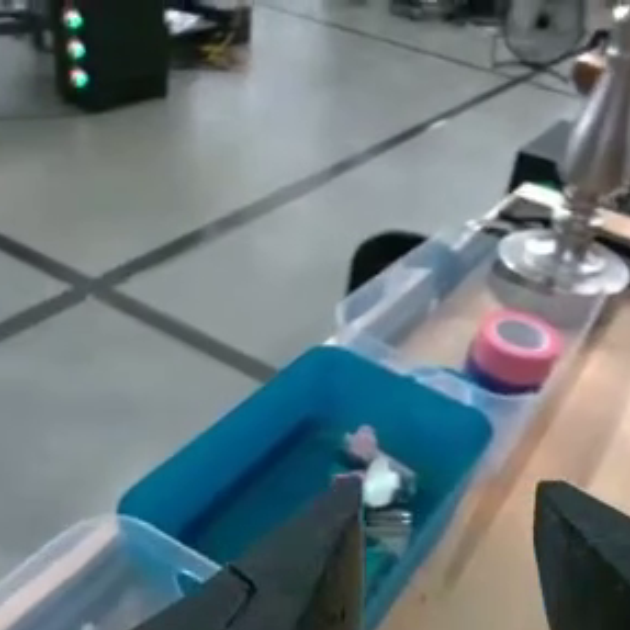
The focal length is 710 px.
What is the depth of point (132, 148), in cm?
308.4
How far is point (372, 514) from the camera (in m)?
0.400
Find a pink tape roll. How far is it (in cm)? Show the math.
Location: (519, 343)
Endpoints: (478, 329), (551, 366)
Apparent size = √((551 − 478)² + (366 − 329)²) = 82 px
True size ≈ 5.9 cm
Distance from the camera = focal length × true size / apparent size = 710 × 5.9 / 82 = 51.1 cm
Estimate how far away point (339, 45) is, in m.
4.908
